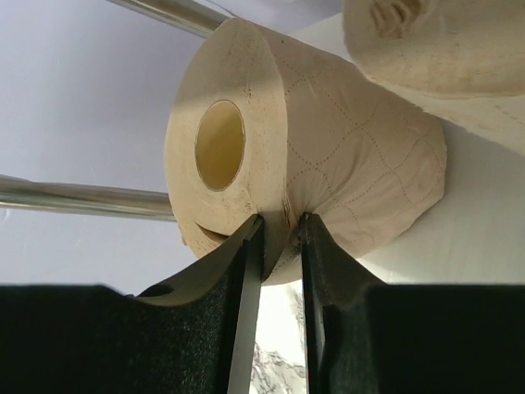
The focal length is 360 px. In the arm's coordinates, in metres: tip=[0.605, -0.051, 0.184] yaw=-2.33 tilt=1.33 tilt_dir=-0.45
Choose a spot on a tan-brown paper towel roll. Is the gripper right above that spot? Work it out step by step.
Tan-brown paper towel roll: at (281, 133)
Where the gripper would land: (378, 234)
Offset right in the image: about 0.022 m (measured parallel to the ground, though from here the point appears left of the landing spot)
Offset up in the image: about 0.026 m
Image right, in the arm's axes = (cos(yaw), sin(yaw)) = (cos(-2.33), sin(-2.33)) = (-0.688, -0.725)
Image up, in the arm's axes = (-sin(yaw), cos(yaw)) = (0.725, -0.688)
Move = offset right * image right + offset up * image up = 0.022 * (-0.688, -0.725) + 0.026 * (0.725, -0.688) = (0.004, -0.034) m
Goal = tip + move = (0.605, -0.051) + (0.004, -0.034) = (0.609, -0.085) m
Length of the move = sqrt(0.004^2 + (-0.034)^2) = 0.034 m
Lined up (within 0.02 m)? 0.034 >= 0.02, so no
